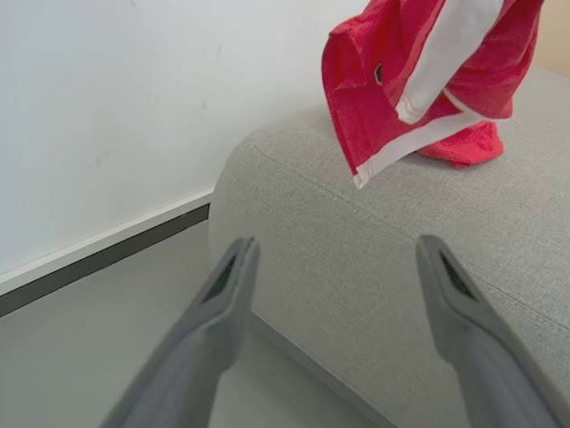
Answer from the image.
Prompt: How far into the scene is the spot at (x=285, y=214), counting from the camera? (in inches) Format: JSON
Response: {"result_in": 17.8}

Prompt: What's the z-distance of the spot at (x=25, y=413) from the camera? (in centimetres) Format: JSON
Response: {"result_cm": 51.5}

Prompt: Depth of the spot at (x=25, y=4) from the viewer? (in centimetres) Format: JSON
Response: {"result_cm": 46.5}

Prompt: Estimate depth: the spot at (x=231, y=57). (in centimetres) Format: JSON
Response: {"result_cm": 71.9}

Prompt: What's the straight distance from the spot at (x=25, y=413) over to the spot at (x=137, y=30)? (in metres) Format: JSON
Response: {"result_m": 0.531}

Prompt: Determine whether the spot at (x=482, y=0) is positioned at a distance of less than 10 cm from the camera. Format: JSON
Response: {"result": false}

